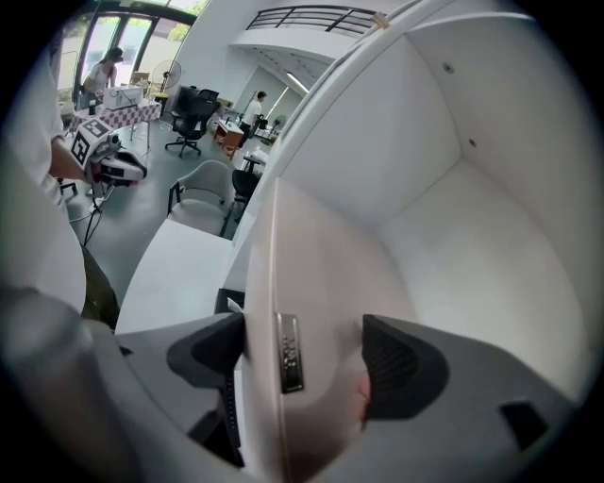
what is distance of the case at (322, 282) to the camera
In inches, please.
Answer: ~3.7 inches
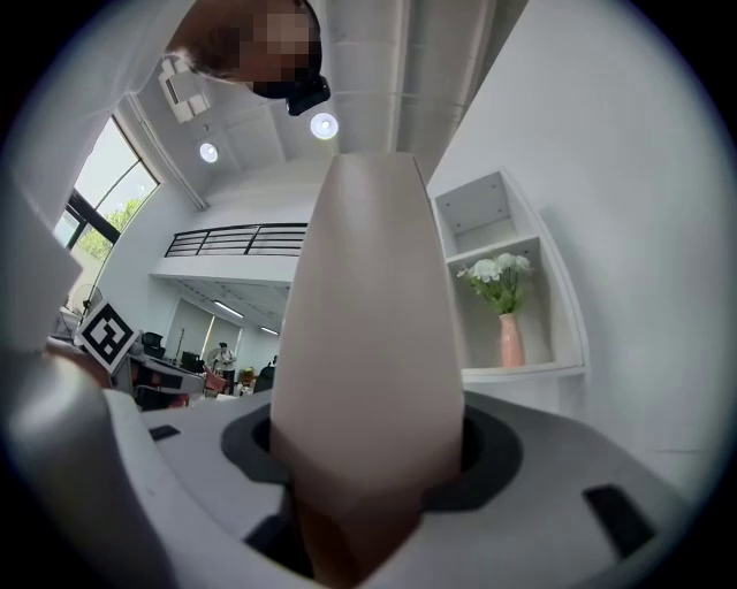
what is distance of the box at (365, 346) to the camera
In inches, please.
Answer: ~3.0 inches
